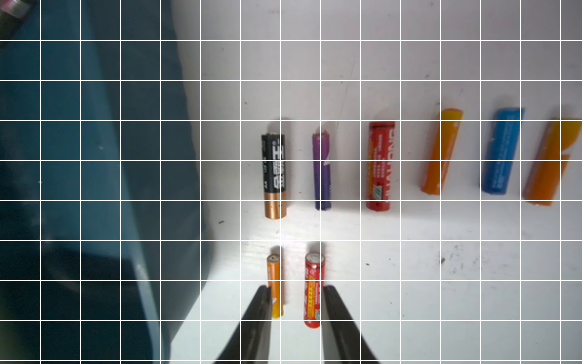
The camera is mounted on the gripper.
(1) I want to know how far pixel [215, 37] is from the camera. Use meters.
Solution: About 0.115 meters.
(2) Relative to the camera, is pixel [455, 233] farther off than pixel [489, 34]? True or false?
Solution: True.
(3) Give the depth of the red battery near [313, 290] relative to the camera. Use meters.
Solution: About 0.135 meters.
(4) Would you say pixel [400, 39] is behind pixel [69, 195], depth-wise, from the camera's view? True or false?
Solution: False.
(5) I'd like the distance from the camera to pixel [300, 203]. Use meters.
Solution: About 0.133 meters.
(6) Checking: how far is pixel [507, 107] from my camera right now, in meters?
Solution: About 0.108 meters.
